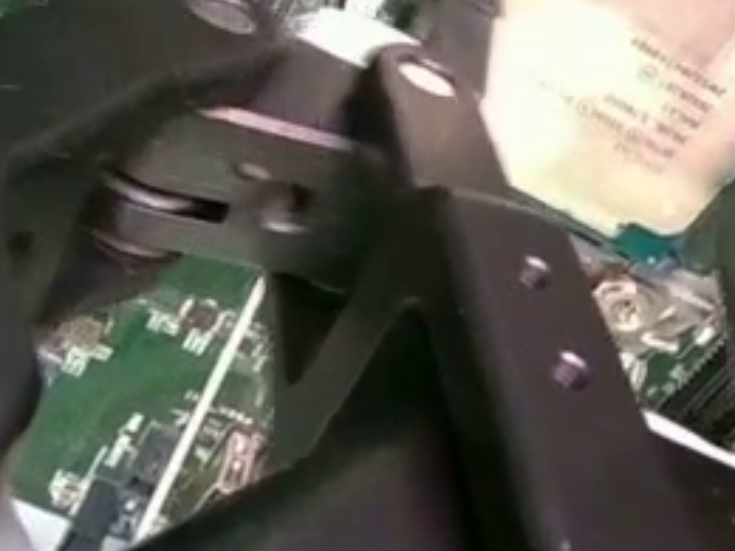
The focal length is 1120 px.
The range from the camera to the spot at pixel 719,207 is 16.3 centimeters.
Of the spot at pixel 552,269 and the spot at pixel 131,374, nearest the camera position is the spot at pixel 552,269.
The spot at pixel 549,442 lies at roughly 7.3 centimeters from the camera.
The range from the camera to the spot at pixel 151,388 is 21.1 centimeters.
